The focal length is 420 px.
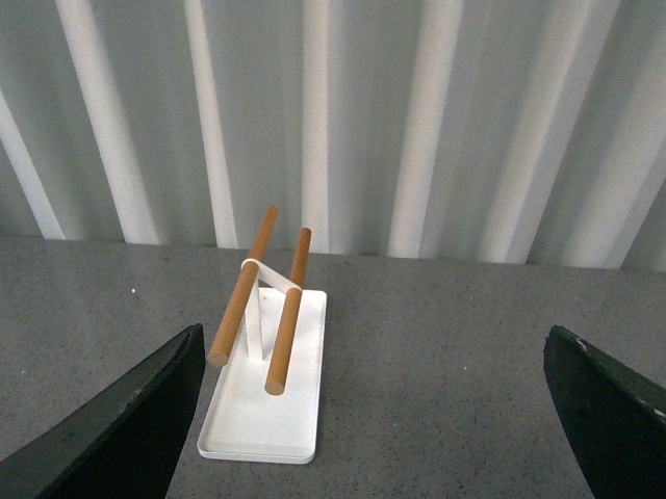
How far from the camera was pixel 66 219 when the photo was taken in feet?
2.23

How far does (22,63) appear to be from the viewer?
1.828 feet

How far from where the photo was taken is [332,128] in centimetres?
56.8

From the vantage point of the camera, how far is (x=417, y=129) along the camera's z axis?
575mm

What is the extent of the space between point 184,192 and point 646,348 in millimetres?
704

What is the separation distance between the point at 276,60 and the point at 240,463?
49.5 centimetres

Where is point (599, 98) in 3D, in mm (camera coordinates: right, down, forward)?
(373, -220, 574)

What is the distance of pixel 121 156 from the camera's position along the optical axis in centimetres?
60.3

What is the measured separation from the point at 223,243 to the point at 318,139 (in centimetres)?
24.5

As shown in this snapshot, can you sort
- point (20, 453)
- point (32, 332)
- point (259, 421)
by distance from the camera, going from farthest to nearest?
point (32, 332), point (259, 421), point (20, 453)

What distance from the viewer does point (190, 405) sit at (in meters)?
0.09

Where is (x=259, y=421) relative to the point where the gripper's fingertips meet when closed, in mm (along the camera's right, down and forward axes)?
(-81, 143, 308)

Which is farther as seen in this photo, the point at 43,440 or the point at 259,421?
the point at 259,421

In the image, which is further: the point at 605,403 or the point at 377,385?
the point at 377,385

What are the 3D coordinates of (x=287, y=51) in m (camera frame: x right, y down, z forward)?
(-0.061, -0.277, 0.559)

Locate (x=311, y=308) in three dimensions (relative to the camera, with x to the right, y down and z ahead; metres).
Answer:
(-0.029, 0.070, 0.560)

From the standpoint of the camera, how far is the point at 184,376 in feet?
0.29

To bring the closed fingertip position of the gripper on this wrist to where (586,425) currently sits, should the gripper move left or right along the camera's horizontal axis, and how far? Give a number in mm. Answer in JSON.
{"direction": "right", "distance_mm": 43}

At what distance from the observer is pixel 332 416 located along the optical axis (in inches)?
16.52

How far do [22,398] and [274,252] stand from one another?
38.7 centimetres

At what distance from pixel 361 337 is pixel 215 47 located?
0.40 meters

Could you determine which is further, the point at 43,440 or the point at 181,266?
the point at 181,266

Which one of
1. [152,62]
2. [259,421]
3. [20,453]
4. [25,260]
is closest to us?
[20,453]

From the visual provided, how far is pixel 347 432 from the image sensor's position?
1.326 feet

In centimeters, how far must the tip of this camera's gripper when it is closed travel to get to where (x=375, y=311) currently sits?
46.9

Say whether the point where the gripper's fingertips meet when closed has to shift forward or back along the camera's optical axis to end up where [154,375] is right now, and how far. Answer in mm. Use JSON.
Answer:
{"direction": "back", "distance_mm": 24}

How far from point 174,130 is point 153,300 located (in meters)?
0.26
